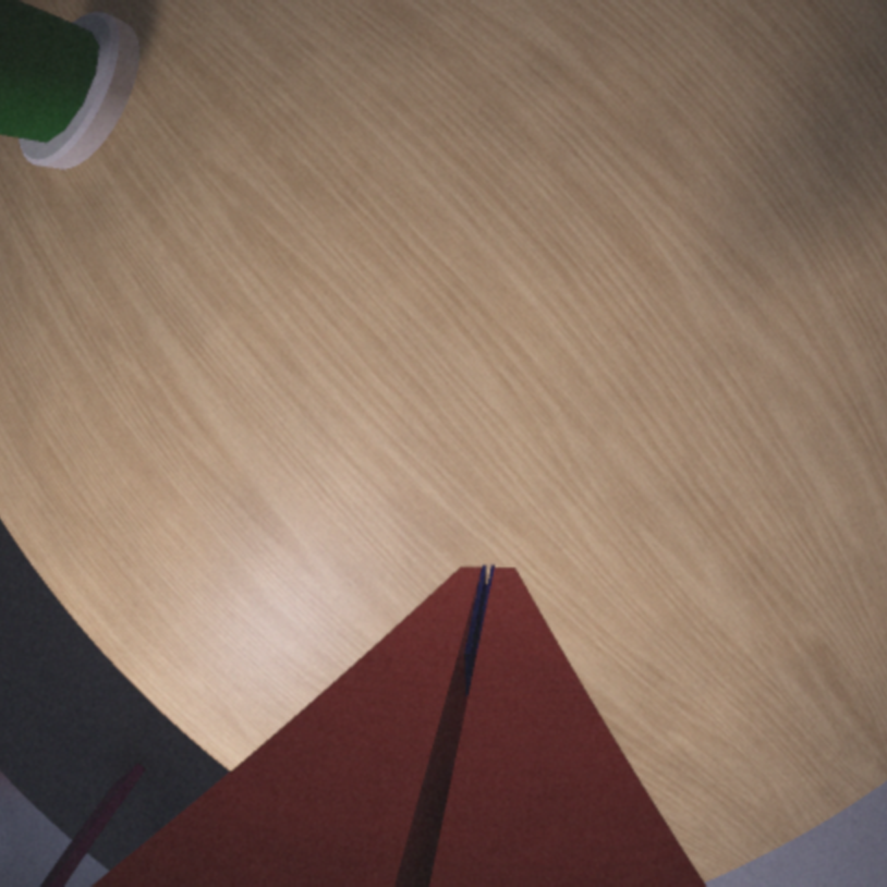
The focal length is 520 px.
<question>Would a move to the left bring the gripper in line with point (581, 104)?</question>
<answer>No.</answer>
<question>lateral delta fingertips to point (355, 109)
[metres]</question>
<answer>Looks like 0.060 m to the left.</answer>
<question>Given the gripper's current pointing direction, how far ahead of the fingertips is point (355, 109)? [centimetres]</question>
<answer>Roughly 7.8 cm ahead of the tips.</answer>
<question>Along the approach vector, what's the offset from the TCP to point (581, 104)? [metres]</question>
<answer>Roughly 0.076 m ahead of the tips.</answer>
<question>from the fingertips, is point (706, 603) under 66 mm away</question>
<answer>No.</answer>
